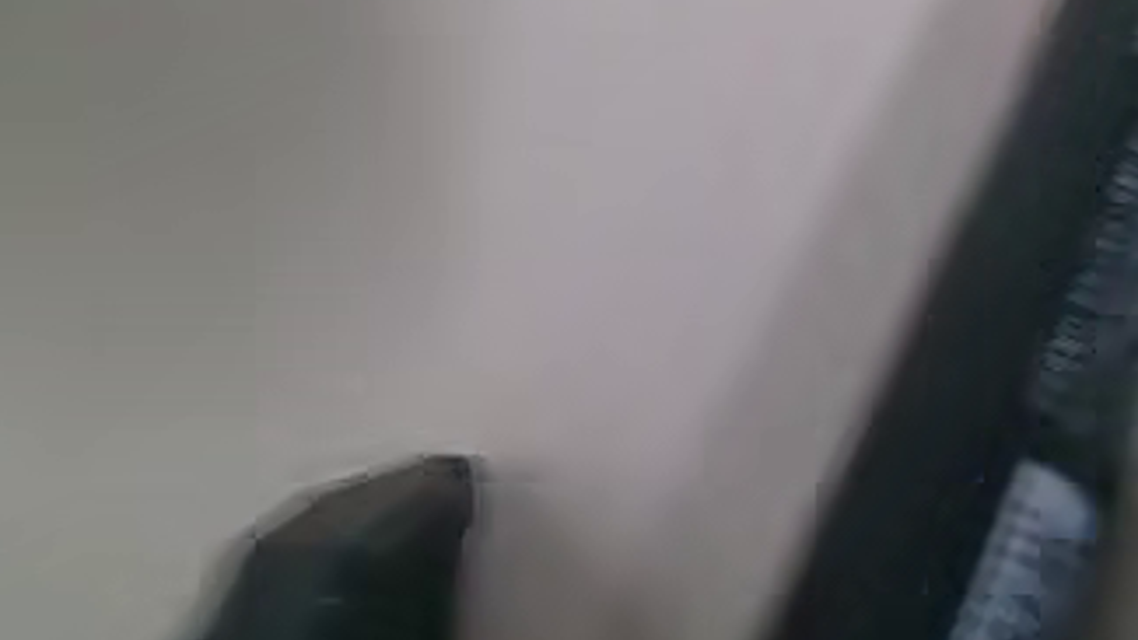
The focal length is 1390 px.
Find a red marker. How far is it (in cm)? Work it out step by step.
Position in the image: (1038, 431)
Endpoints: (899, 360), (1129, 463)
Size in the image = √((1129 - 899)² + (463 - 360)²) = 252 px
Physical size ≈ 1.7 cm
Depth = focal length × physical size / size in the image = 1390 × 1.7 / 252 = 9.4 cm
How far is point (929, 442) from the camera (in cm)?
9.1
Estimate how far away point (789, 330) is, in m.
0.110
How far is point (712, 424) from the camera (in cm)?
10.6
